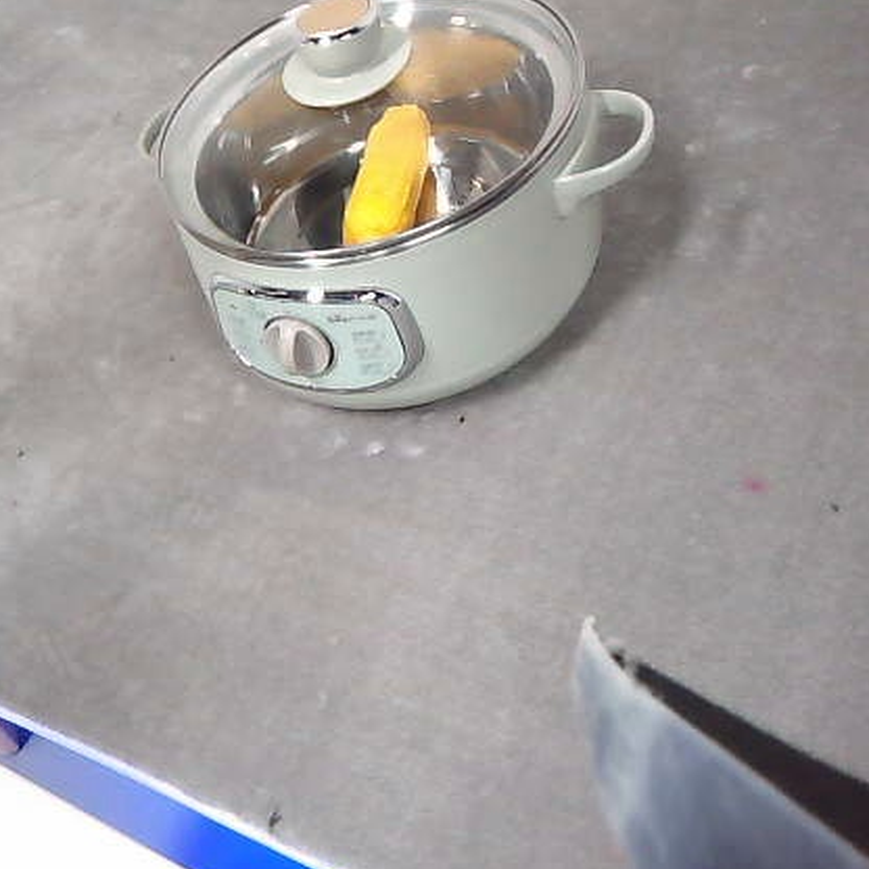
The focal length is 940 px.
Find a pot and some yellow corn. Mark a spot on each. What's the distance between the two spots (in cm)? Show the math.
Pot: at (517, 293), depth ≈ 49.6 cm
Yellow corn: at (391, 172), depth ≈ 50.8 cm
Offset across the image ≈ 9.4 cm
Depth offset = 50.8 − 49.6 = 1.2 cm
Distance = √(offset across the image² + depth offset²) = √(9.4² + 1.2²) = 9.5 cm
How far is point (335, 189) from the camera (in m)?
0.61
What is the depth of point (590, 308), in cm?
57.1
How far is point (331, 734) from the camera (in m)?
0.47
